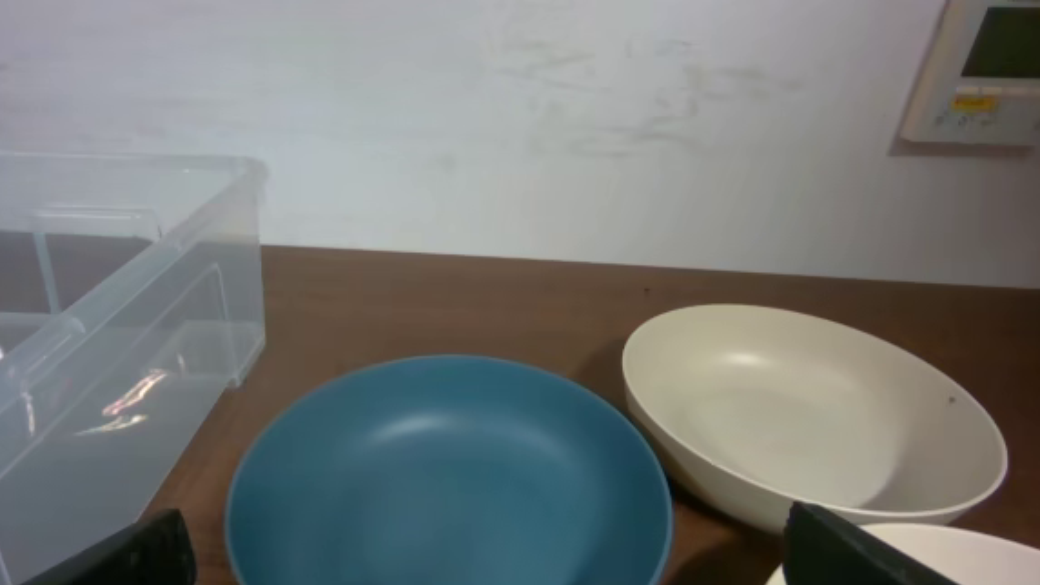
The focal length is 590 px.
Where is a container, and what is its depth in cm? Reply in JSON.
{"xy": [82, 317], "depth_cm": 23.3}
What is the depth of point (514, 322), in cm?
51.1
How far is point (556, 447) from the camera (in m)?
0.345
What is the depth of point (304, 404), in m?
0.329
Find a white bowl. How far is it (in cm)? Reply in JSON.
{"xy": [792, 411], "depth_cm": 40.4}
